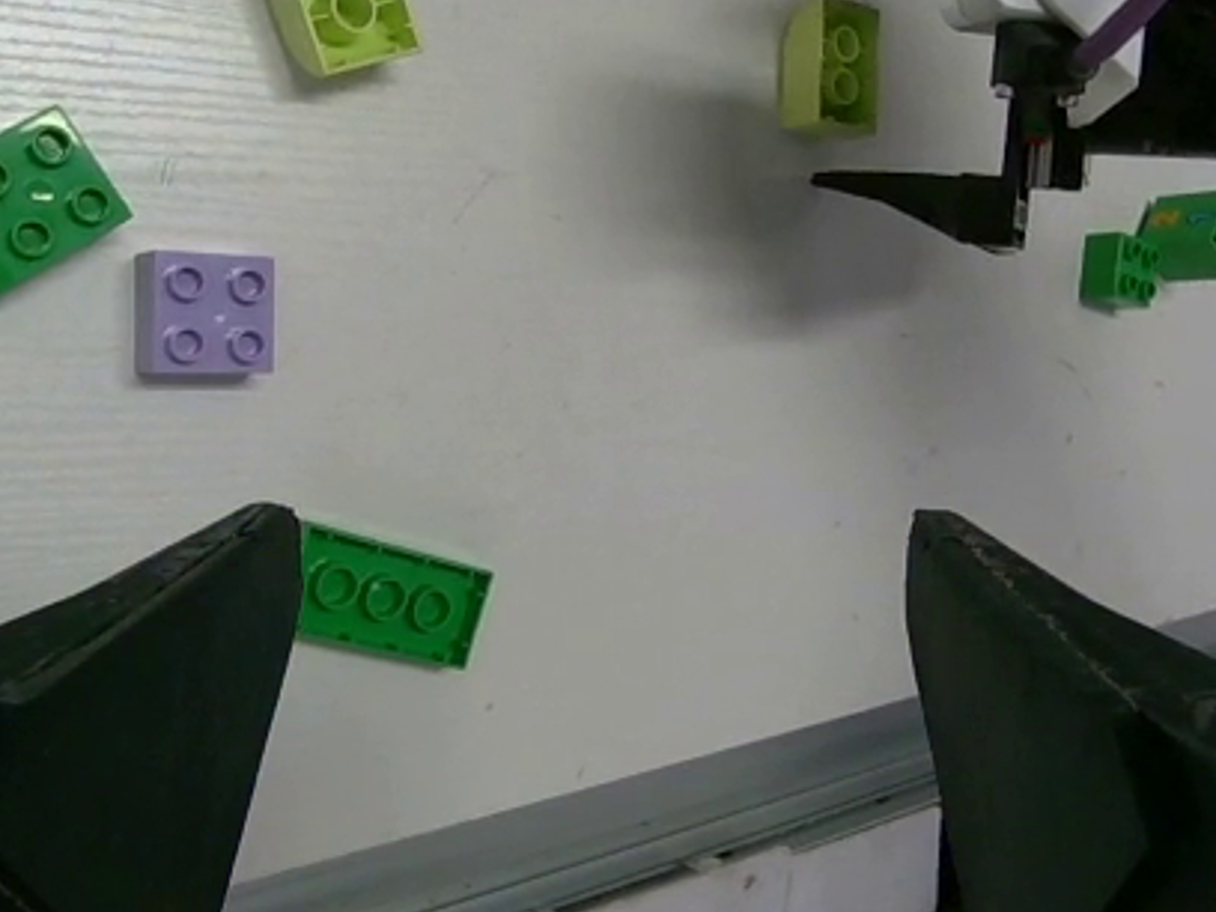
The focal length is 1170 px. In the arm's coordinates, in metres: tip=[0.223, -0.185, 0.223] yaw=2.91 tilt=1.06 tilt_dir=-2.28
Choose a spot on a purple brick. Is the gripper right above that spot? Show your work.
Purple brick: at (207, 308)
Going straight down, the gripper lands at: (133, 463)
Gap right in the picture ≈ 0.013 m
Gap up in the picture ≈ 0.041 m
Picture right, in the arm's axes = (cos(yaw), sin(yaw)) = (cos(2.91), sin(2.91)) = (-0.973, 0.230)
Picture up, in the arm's axes = (-sin(yaw), cos(yaw)) = (-0.230, -0.973)
Move = gap right × picture right + gap up × picture up = 0.013 × (-0.973, 0.230) + 0.041 × (-0.230, -0.973) = (-0.022, -0.037) m
New position = tip + move = (0.223, -0.185) + (-0.022, -0.037) = (0.201, -0.222) m
Distance to move = √((-0.022)² + (-0.037)²) = 0.043 m
Lined up (within 0.02 m)? 0.043 ≥ 0.02, so no
